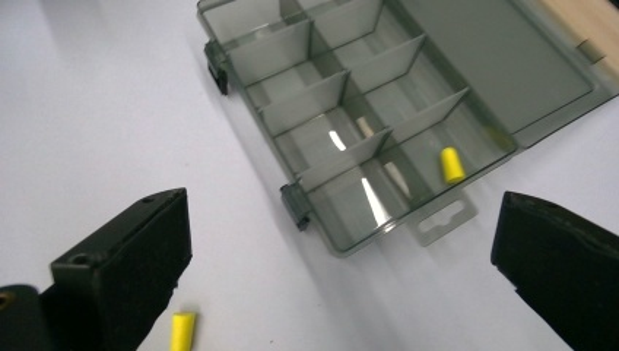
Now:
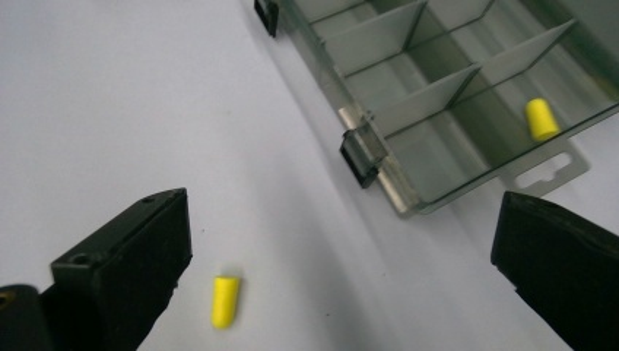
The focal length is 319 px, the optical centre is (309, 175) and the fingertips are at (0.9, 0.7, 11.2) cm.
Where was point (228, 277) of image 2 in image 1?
[185, 314]
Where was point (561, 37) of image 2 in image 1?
[461, 99]
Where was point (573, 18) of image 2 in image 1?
[467, 86]
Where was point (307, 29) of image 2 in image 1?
[248, 99]
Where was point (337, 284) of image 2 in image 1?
[280, 314]
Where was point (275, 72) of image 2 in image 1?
[227, 126]
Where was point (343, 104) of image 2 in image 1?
[280, 161]
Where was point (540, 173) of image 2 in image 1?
[439, 218]
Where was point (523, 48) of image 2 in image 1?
[428, 112]
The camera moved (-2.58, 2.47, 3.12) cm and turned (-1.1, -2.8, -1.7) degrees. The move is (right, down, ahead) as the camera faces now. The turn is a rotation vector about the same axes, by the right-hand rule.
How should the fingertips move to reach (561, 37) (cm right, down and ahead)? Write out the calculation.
Same point in image 1: (461, 99)
Lens distortion: small
Without the rotation = (461, 99) rotated by (1.1, 2.8, 1.7) degrees = (484, 95)
Shift in x = 484 − 561 = -77 px
Pixels from centre = 484 − 309 = 175 px
Depth = (focal length × move right − pixels from centre × move ahead) / shift = (319 × (-2.58) − 175 × 3.12) / (-77) = (-823.02 − 546) / (-77) = -1369.02 / (-77) = 17.8 cm
Right of the camera ≈ 14.3 cm
Down from the camera ≈ -7.8 cm
From the fingertips = (right, down, depth) − fingertips = (14.3, -7.8, 17.8) − (0.9, 0.7, 11.2) = (13.4, -8.5, 6.6) cm
Would closing now pinch that exact spot? no
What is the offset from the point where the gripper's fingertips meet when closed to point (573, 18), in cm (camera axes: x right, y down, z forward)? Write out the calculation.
Same point in image 1: (467, 86)
Lens distortion: small
Without the rotation = (467, 86) rotated by (1.1, 2.8, 1.7) degrees = (491, 82)
Shift in x = 491 − 573 = -82 px
Pixels from centre = 491 − 309 = 182 px
Depth = (focal length × move right − pixels from centre × move ahead) / shift = (319 × (-2.58) − 182 × 3.12) / (-82) = (-823.02 − 567.84) / (-82) = -1390.86 / (-82) = 17.0 cm
Right of the camera = (x − centre x) × depth / focal length = (573 − 309) × 17.0 / 319 = 14.1 cm
Down from the camera = (y − centre y) × depth / focal length = (18 − 175) × 17.0 / 319 = -8.4 cm
From the fingertips = (right, down, depth) − fingertips = (14.1, -8.4, 17.0) − (0.9, 0.7, 11.2) = (13.2, -9.1, 5.8) cm
Would closing now pinch that exact spot? no
